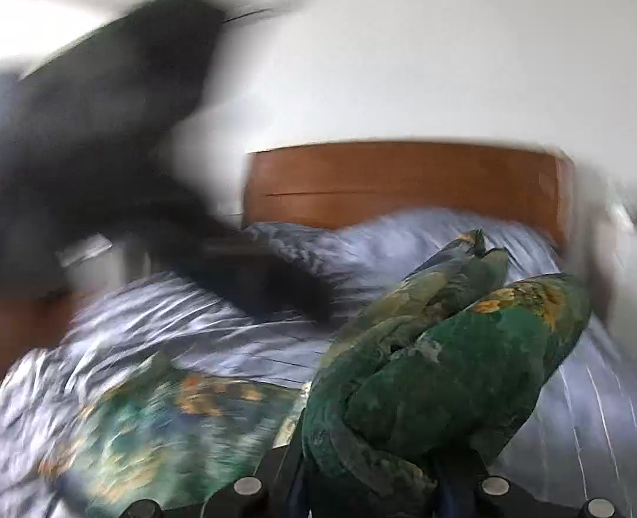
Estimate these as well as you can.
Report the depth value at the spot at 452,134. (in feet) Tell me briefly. About 5.4ft.
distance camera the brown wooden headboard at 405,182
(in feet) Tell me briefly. About 5.5ft.
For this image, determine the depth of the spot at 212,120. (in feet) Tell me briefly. 7.5ft from the camera.
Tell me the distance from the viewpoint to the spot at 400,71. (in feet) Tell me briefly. Roughly 5.7ft from the viewpoint.
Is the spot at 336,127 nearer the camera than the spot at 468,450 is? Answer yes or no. no
